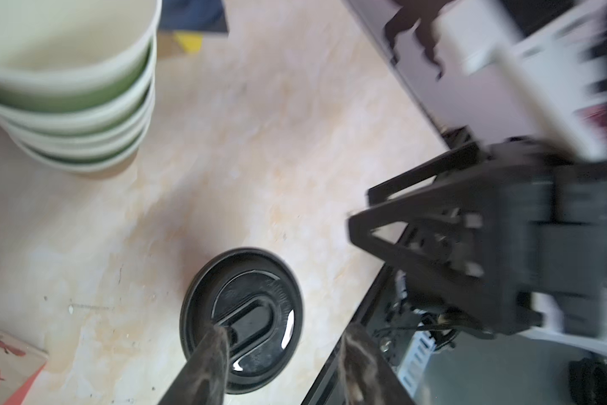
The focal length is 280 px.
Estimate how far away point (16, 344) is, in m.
0.22
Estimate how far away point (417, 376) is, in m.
0.38
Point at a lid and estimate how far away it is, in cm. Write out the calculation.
Pixel: (243, 294)
Edge pixels: (195, 276), (290, 356)
Size in pixels = sqrt((290 - 195)^2 + (356 - 276)^2) = 124 px
Real size ≈ 8.4 cm
Distance = focal length * real size / size in pixels = 280 * 8.4 / 124 = 19.0 cm
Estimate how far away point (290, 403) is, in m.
0.31
